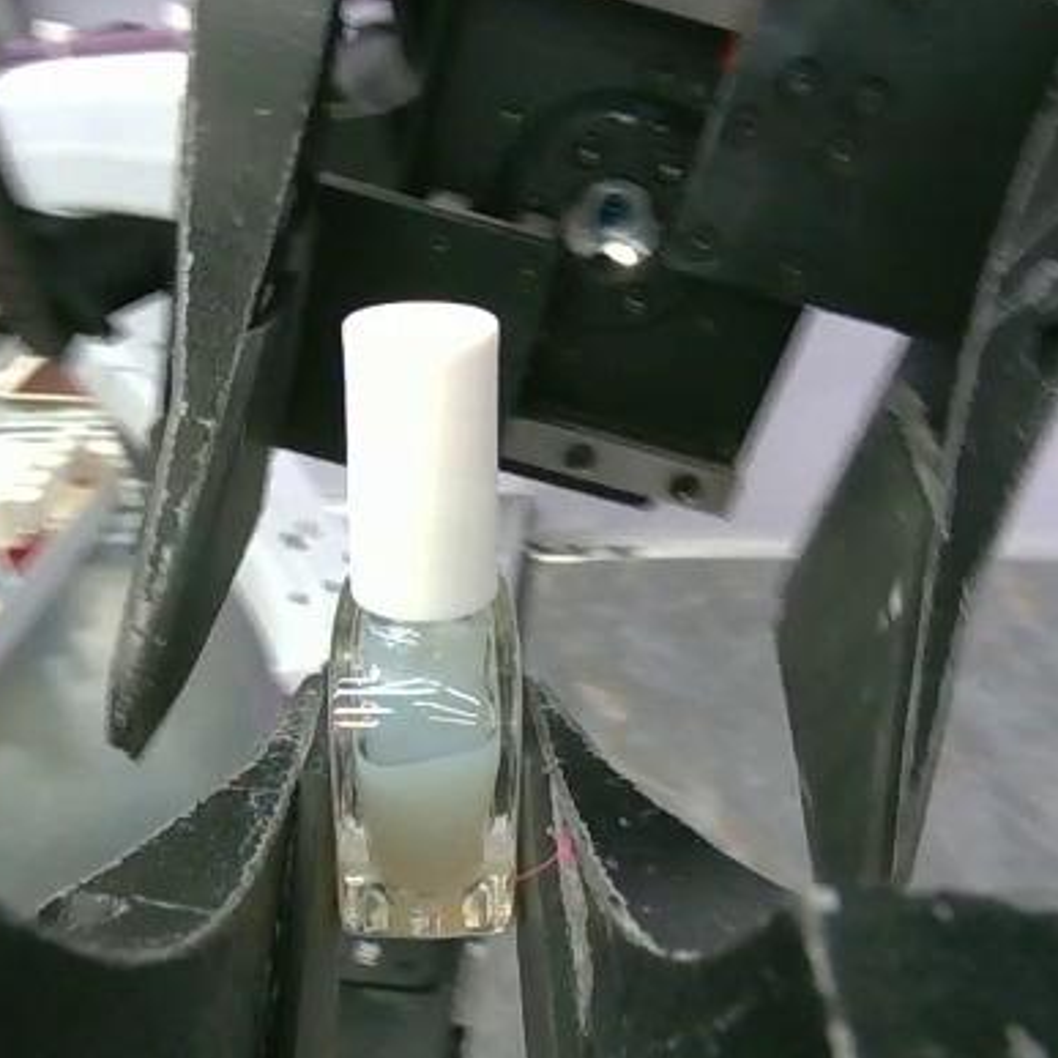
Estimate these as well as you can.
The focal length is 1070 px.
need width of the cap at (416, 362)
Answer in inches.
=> Looks like 0.6 inches.
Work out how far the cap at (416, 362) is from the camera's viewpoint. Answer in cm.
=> The depth is 10.0 centimetres.
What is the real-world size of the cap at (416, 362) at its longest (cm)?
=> Approximately 3.2 centimetres.
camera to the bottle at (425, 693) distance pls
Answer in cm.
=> It's roughly 11.2 centimetres from the lens.
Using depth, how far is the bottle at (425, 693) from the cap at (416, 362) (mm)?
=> Approximately 35 millimetres.
